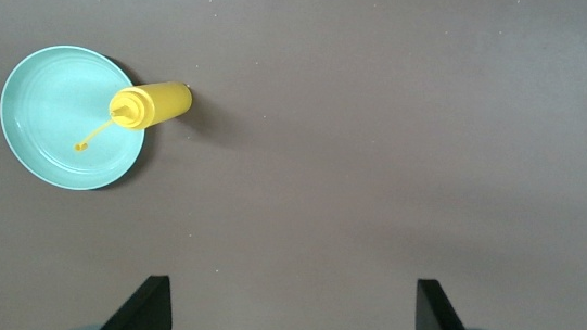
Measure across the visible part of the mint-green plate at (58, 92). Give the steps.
True size ≈ 19.9 cm
Edges: (53, 47), (87, 188)
Size in pixels = sqrt((87 - 53)^2 + (188 - 47)^2) = 145 px
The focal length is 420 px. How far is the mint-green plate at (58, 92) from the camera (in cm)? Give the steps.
Distance = focal length * true size / size in pixels = 420 * 19.9 / 145 = 57.6 cm
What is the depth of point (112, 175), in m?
0.583
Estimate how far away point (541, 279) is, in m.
0.625
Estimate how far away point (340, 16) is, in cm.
56.5
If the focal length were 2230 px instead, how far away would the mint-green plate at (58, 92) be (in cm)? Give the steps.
Distance = focal length * true size / size in pixels = 2230 * 19.9 / 145 = 306.0 cm
